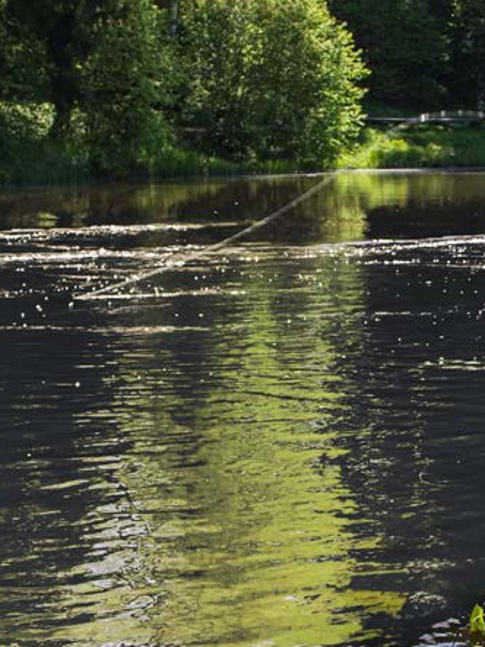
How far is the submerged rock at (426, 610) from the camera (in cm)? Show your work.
Opposite edges: (399, 610), (447, 610)
Physical size ~ 18.6 cm
Size in pixels = 447 - 399 = 48 px
Focal length ~ 1490 px
Depth = focal length * physical size / size in pixels = 1490 * 18.6 / 48 = 577.4 cm
